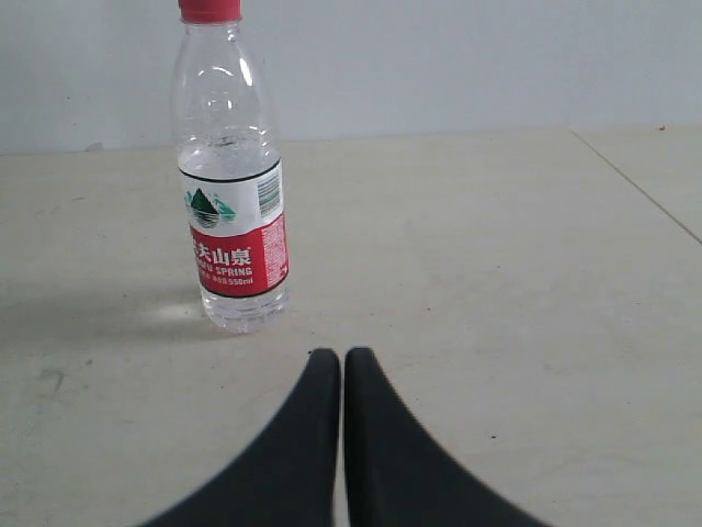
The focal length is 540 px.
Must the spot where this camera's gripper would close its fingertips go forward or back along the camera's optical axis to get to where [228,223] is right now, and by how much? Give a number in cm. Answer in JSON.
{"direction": "forward", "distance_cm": 21.1}

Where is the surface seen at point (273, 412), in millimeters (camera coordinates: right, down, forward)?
(-46, 105, 330)

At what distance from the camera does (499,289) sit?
427 millimetres

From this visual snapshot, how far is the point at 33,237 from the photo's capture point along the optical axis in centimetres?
50.2

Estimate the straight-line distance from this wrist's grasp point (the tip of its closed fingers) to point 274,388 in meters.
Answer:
0.24

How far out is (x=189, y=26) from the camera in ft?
0.95

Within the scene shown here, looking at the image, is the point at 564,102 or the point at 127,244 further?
the point at 564,102

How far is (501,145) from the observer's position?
2.173 feet

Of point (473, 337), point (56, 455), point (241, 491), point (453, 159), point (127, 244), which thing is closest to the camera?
point (241, 491)

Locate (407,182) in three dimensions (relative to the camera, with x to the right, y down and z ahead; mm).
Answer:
(62, -61, 582)

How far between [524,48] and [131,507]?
1.953 feet

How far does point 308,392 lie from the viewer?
0.09 m

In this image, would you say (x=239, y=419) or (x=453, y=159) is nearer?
(x=239, y=419)

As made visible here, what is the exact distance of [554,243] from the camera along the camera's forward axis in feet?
1.58

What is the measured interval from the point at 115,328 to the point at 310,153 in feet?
1.09

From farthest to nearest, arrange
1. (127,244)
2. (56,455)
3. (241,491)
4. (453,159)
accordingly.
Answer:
1. (453,159)
2. (127,244)
3. (56,455)
4. (241,491)

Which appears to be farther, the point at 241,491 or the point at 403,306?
the point at 403,306

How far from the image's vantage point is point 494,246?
18.78 inches

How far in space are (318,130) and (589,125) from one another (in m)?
0.35

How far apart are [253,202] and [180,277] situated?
0.15 meters

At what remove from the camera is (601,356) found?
14.38 inches

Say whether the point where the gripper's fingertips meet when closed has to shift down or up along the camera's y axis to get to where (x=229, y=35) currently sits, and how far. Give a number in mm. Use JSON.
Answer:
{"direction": "up", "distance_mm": 142}

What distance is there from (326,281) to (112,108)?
1.241 ft

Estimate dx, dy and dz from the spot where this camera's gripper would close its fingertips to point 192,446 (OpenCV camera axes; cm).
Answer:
(-8.9, 8.6, 19.1)

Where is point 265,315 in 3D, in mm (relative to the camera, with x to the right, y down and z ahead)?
(-59, 54, 385)

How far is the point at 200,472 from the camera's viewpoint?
297 millimetres

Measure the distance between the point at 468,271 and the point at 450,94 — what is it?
0.971 feet
